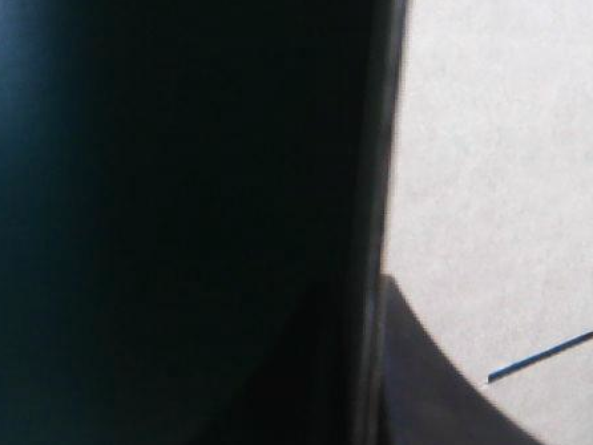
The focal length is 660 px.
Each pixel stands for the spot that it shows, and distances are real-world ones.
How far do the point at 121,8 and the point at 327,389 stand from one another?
7.0 cm

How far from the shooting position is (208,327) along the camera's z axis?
140 millimetres

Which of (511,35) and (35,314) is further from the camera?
(511,35)

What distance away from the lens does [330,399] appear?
0.082m

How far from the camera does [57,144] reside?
0.111 meters

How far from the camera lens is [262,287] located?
0.477 feet

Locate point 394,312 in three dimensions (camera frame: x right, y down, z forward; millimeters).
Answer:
(15, 14, 101)

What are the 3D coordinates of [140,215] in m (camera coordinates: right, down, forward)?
(-0.029, -0.001, 0.124)

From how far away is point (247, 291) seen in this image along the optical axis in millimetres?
143

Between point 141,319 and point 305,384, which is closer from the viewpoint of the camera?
point 305,384

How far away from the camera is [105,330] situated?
12.7 cm

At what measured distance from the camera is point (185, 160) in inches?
4.93

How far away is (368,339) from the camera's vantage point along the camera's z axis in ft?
0.315

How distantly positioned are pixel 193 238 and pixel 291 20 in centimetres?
4.7

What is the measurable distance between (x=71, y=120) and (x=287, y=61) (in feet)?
0.142

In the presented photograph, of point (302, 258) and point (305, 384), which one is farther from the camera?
point (302, 258)

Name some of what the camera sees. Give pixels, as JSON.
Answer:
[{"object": "box", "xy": [563, 108]}]

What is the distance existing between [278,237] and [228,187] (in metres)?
0.018
